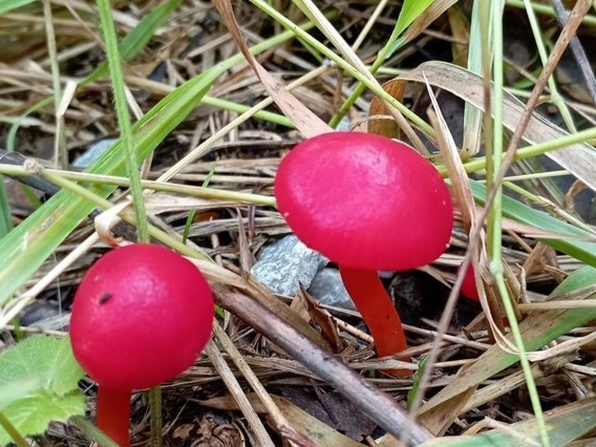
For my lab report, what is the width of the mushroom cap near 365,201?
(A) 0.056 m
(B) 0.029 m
(B) 0.029 m

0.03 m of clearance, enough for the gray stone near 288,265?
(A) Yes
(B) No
(A) Yes

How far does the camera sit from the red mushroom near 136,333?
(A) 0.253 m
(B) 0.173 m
(B) 0.173 m

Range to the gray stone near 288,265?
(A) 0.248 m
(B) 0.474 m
(A) 0.248 m

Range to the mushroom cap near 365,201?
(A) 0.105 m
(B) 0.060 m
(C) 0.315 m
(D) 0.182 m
(D) 0.182 m

